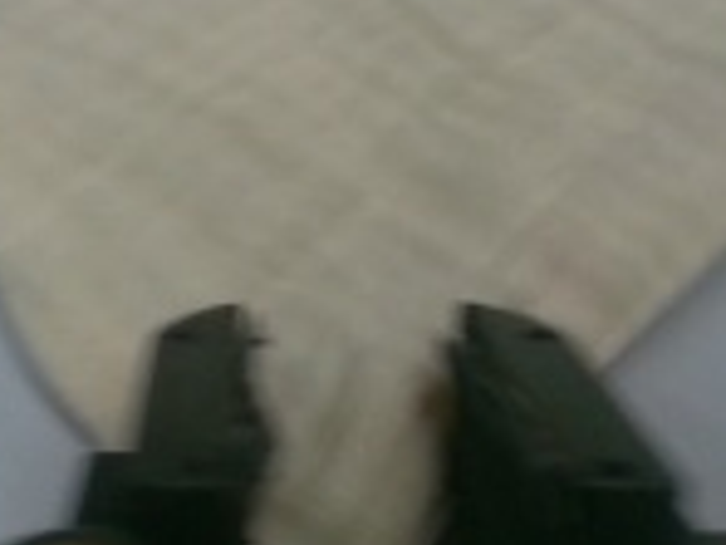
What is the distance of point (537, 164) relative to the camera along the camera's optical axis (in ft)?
0.525

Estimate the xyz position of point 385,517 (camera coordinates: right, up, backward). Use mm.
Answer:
(2, -26, -111)

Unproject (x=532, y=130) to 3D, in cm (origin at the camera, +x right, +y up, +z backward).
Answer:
(2.5, 2.1, -16.5)

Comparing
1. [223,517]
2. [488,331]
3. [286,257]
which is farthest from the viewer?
[286,257]

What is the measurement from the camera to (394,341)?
13.3cm

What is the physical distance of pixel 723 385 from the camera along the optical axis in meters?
0.136

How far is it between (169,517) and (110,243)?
0.076 meters

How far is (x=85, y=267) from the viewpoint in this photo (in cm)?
14.2

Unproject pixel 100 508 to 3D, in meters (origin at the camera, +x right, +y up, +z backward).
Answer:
(-0.020, -0.018, -0.077)

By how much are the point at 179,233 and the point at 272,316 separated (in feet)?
0.071

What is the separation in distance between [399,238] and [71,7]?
2.65 inches

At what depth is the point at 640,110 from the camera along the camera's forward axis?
6.52 inches

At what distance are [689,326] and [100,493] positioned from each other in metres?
0.081

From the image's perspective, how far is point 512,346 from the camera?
10.1 cm

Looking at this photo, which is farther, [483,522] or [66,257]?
[66,257]

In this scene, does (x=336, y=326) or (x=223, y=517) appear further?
(x=336, y=326)

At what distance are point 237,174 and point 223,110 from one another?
0.012m

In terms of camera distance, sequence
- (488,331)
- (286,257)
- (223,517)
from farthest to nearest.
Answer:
1. (286,257)
2. (488,331)
3. (223,517)

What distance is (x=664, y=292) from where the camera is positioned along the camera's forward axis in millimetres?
141

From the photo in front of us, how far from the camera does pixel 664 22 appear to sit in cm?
17.4

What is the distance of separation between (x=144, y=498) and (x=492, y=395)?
33 millimetres

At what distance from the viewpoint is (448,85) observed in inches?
6.70
